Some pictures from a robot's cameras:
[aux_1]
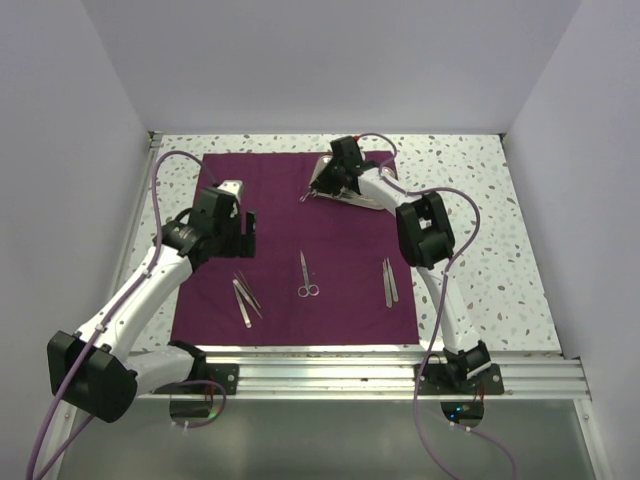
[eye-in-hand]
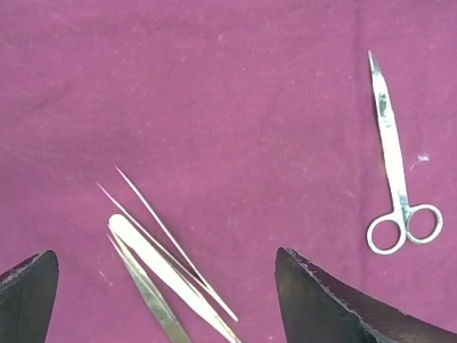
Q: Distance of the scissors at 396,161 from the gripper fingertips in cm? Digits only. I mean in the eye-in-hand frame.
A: 20.6
